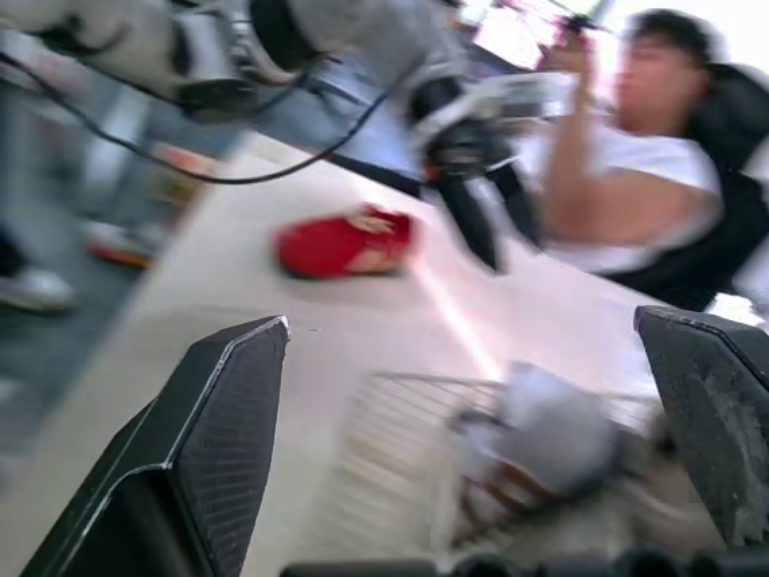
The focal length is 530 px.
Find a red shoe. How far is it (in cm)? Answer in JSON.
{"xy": [363, 242], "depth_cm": 54.8}
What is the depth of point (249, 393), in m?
0.082
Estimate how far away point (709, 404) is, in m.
0.078
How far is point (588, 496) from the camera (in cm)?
25.1
